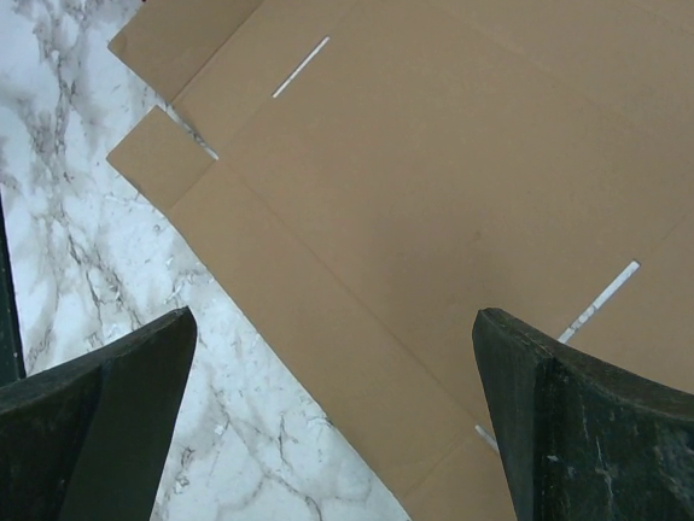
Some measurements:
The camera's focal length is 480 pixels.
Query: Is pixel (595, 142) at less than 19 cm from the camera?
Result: No
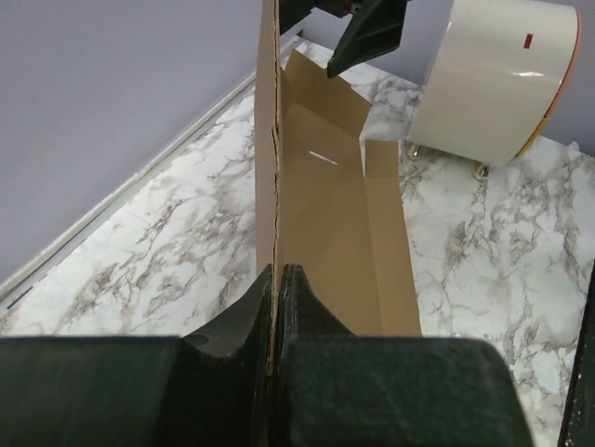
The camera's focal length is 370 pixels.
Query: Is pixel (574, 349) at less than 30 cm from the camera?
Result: No
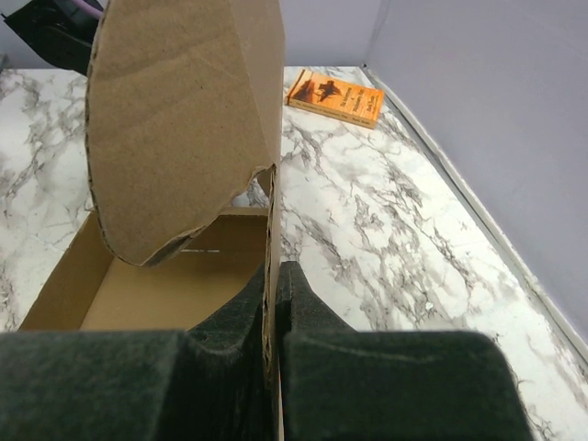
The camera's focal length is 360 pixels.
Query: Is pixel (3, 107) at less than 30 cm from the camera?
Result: No
